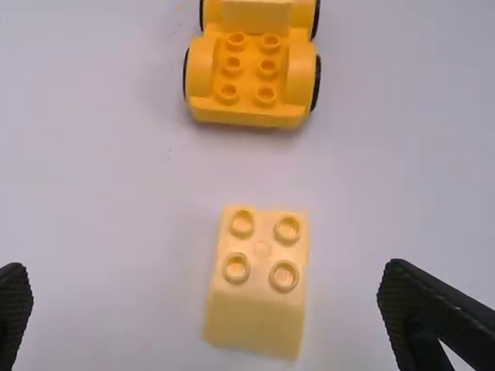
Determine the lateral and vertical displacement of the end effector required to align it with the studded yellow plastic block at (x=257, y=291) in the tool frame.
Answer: Needs 2 centimeters right and 2 centimeters down to point at the studded yellow plastic block at (x=257, y=291).
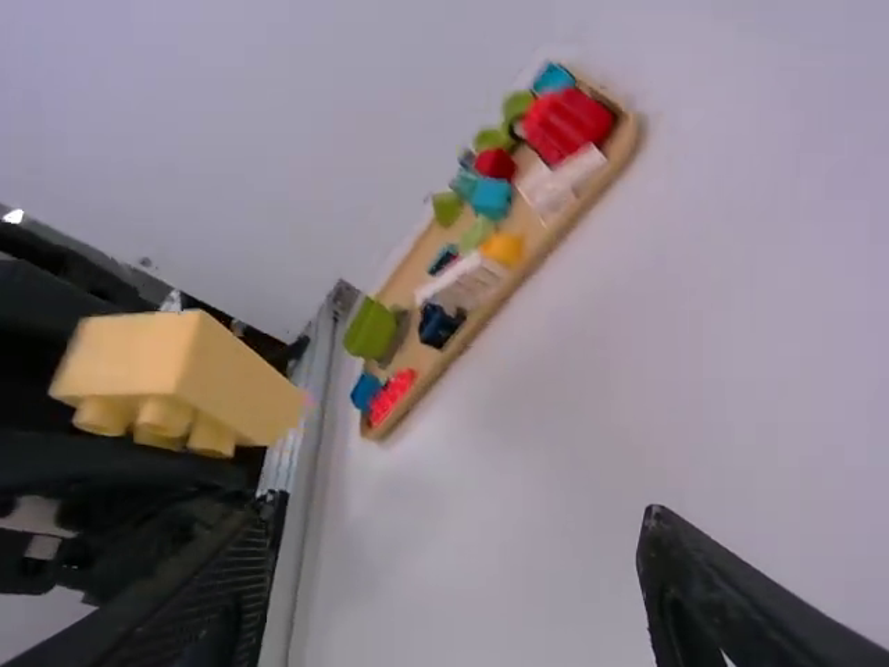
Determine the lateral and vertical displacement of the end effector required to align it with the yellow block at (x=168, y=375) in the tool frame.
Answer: Needs 6 centimeters left and 2 centimeters up to point at the yellow block at (x=168, y=375).
